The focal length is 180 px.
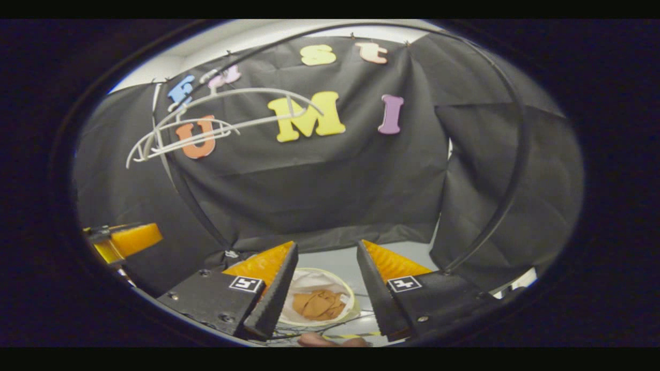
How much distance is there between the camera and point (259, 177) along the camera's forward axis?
42.79 inches

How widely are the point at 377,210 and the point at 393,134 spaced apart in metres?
0.605

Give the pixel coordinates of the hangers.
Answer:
(197,127)

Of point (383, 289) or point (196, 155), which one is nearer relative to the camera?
point (383, 289)

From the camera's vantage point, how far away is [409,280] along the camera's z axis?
0.074 metres

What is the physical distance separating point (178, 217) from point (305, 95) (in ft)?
3.563

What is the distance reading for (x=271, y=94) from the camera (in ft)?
2.706

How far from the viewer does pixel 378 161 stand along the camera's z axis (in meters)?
1.035

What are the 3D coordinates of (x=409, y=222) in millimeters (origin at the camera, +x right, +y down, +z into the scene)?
(607, 307, 1223)

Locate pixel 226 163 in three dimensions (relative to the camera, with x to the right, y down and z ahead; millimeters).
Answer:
(-706, -191, 1063)

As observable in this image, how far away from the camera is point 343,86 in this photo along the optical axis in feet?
2.722

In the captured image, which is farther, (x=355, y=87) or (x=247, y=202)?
(x=247, y=202)

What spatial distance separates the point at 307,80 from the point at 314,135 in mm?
371

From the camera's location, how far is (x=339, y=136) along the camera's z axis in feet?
3.162

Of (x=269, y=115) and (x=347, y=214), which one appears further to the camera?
(x=347, y=214)

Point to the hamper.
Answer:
(352, 302)

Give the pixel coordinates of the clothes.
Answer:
(320,305)

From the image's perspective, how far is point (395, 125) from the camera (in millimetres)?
932

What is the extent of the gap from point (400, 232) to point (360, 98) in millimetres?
1084

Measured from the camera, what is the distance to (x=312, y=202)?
1.170 metres
